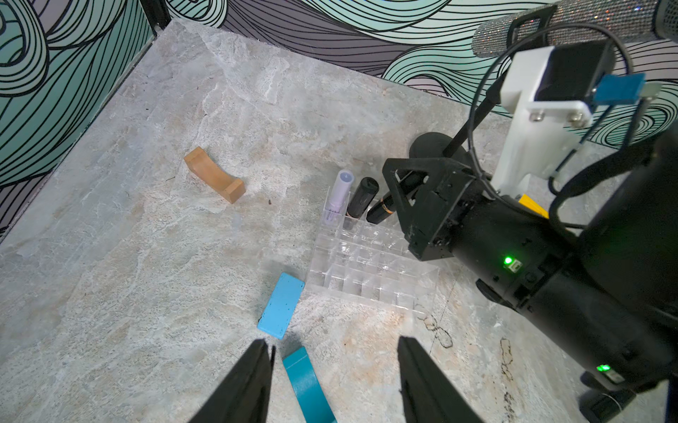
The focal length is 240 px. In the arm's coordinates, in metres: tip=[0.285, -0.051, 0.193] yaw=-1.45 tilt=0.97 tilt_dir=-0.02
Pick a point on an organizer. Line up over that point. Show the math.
Organizer: pixel (366, 270)
Going straight down, the gripper lands at: (301, 350)
Error right in the image ~ 0.080 m
Error up in the image ~ 0.086 m
Image right, in the arm's axes = (cos(yaw), sin(yaw)) = (cos(-1.45), sin(-1.45)) = (0.121, -0.993)
Image up, in the arm's axes = (-sin(yaw), cos(yaw)) = (0.993, 0.121)
Move = error right * image right + error up * image up = 0.080 * (0.121, -0.993) + 0.086 * (0.993, 0.121) = (0.095, -0.069) m
Goal = tip + move = (0.285, -0.051) + (0.095, -0.069) = (0.380, -0.120) m
Distance to move = sqrt(0.095**2 + (-0.069)**2) = 0.117 m
Lined up before moving (within 0.02 m)? 0.117 >= 0.02, so no
